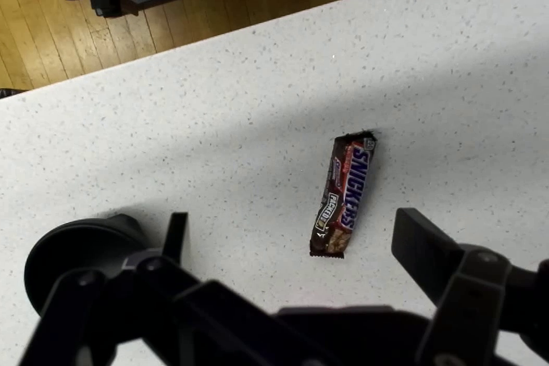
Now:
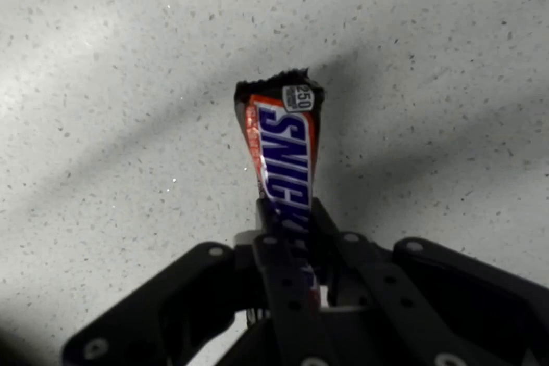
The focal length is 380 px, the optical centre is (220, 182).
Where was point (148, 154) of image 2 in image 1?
[293, 150]
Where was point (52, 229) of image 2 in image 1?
[213, 176]
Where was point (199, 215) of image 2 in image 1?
[306, 195]
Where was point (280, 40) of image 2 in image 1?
[395, 111]
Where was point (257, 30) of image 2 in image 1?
[384, 101]
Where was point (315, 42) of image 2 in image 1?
[413, 119]
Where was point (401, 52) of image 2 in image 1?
[456, 139]
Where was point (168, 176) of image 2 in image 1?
[299, 166]
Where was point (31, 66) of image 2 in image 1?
[249, 78]
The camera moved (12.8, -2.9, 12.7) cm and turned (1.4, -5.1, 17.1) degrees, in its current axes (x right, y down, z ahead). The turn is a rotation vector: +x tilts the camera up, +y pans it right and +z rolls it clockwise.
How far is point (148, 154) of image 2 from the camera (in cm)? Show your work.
In image 1: (293, 150)
Lens distortion: small
With the camera's turn undone = (293, 150) rotated by (-1.4, 5.1, -17.1) degrees = (316, 133)
Parallax in x = 316 - 148 = 168 px
Pixels from centre = 316 - 220 = 96 px
Depth = (focal length × move right - pixels from centre × move ahead) / parallax = (380 × 12.8 - 96 × 12.7) / 168 = (4864 - 1219.2) / 168 = 3644.8 / 168 = 21.7 cm
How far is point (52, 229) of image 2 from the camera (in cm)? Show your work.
In image 1: (213, 176)
Lens distortion: small
With the camera's turn undone = (213, 176) rotated by (-1.4, 5.1, -17.1) degrees = (246, 182)
Parallax in x = 246 - 52 = 194 px
Pixels from centre = 246 - 220 = 26 px
Depth = (focal length × move right - pixels from centre × move ahead) / parallax = (380 × 12.8 - 26 × 12.7) / 194 = (4864 - 330.2) / 194 = 4533.8 / 194 = 23.4 cm
